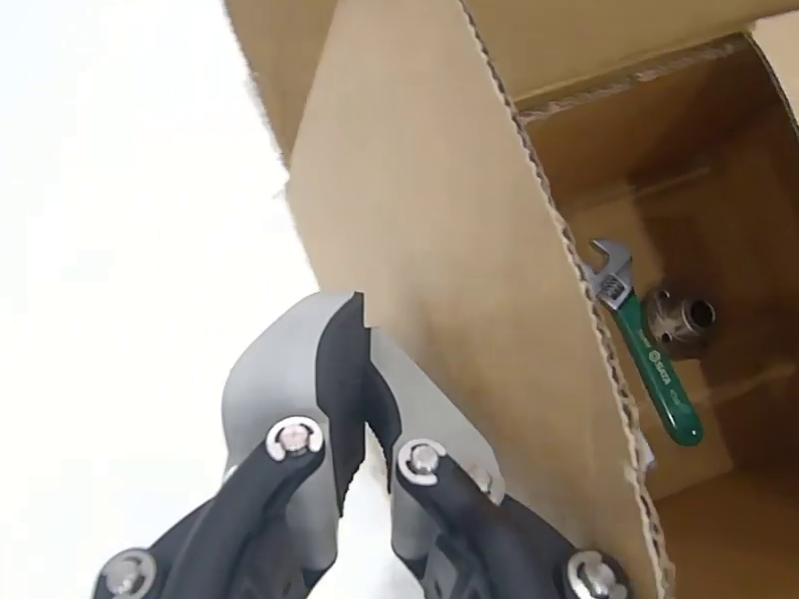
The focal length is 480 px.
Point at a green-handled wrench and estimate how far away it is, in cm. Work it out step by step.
Pixel: (649, 361)
Edges: (597, 239), (683, 445)
Size in the image = √((683 − 597)² + (445 − 239)²) = 223 px
Physical size ≈ 15.4 cm
Distance from the camera = focal length × physical size / size in the image = 480 × 15.4 / 223 = 33.1 cm
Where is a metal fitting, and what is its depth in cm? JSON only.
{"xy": [678, 315], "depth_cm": 31.1}
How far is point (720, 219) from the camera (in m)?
0.34
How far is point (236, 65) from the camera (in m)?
0.37
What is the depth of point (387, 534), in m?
0.33
